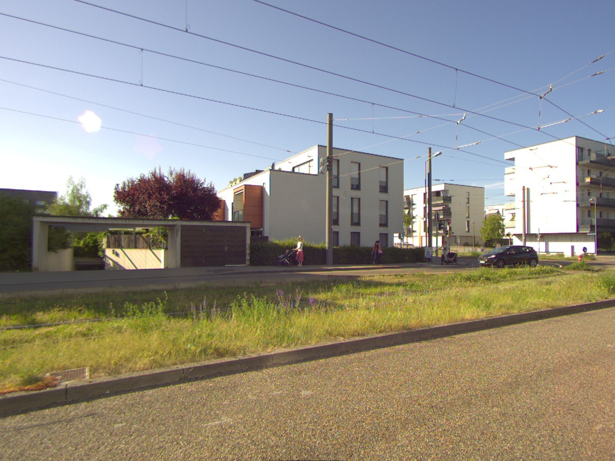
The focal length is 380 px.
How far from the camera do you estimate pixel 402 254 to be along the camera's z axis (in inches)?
1174

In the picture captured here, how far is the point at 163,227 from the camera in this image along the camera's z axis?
2410 cm

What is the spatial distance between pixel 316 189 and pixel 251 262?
9578mm

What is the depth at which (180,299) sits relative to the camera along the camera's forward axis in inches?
362

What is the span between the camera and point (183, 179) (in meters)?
28.3

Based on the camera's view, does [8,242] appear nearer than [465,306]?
No

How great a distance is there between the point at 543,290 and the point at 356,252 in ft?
58.9

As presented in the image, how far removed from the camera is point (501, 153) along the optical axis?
63.5m

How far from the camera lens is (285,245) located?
24.2 m

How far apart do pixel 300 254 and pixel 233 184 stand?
1507cm

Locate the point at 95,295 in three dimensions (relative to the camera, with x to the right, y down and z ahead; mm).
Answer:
(-5469, 1621, 9803)

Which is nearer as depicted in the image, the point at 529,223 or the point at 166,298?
the point at 166,298

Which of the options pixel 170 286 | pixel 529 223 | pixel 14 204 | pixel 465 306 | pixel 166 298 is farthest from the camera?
pixel 529 223

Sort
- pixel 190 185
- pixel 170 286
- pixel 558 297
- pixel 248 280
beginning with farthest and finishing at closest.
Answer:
pixel 190 185 > pixel 248 280 > pixel 170 286 > pixel 558 297

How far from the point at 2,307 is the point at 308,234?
22.8m

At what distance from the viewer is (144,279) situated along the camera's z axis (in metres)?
14.4

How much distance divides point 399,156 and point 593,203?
36.9 metres

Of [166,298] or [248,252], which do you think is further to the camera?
[248,252]

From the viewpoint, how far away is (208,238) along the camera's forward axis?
22036 mm

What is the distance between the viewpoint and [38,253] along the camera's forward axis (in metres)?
18.6

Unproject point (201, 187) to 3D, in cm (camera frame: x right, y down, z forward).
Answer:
(-815, -316, 2906)

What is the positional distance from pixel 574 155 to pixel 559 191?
5.06 metres

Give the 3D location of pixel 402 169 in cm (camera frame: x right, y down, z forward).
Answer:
(884, -551, 3533)
